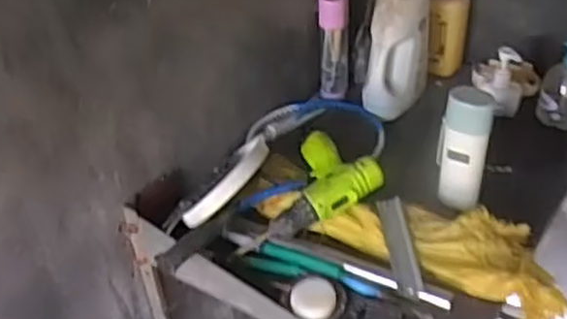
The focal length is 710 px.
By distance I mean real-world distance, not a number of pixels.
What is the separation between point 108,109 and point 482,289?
0.536m

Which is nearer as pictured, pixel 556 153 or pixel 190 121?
pixel 190 121

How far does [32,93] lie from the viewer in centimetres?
82.6

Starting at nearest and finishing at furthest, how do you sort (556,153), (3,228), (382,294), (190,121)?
(3,228) < (382,294) < (190,121) < (556,153)

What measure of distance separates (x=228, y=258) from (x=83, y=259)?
196 mm

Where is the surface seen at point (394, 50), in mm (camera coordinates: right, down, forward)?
(190, -184, 1213)

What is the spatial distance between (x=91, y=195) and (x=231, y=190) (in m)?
0.185

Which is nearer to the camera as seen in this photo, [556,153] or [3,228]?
[3,228]

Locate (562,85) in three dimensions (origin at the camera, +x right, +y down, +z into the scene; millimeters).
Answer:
(474, -125, 1206)

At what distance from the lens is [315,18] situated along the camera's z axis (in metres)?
1.235

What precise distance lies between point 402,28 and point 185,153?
423 millimetres

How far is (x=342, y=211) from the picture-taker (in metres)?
1.009

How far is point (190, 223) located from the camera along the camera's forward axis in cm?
99.3

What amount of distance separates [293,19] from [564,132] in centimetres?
50.6

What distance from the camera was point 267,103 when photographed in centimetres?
122.3

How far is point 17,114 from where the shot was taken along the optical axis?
817mm

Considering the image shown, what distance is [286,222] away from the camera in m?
1.010

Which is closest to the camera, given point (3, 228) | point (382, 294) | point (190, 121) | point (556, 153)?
point (3, 228)

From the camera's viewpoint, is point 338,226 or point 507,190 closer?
point 338,226

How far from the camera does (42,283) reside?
930 mm

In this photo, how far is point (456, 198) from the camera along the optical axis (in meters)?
1.060

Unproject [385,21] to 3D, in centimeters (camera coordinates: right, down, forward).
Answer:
(16.9, -22.8, 118.5)

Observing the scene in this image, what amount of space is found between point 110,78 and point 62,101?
0.075 meters
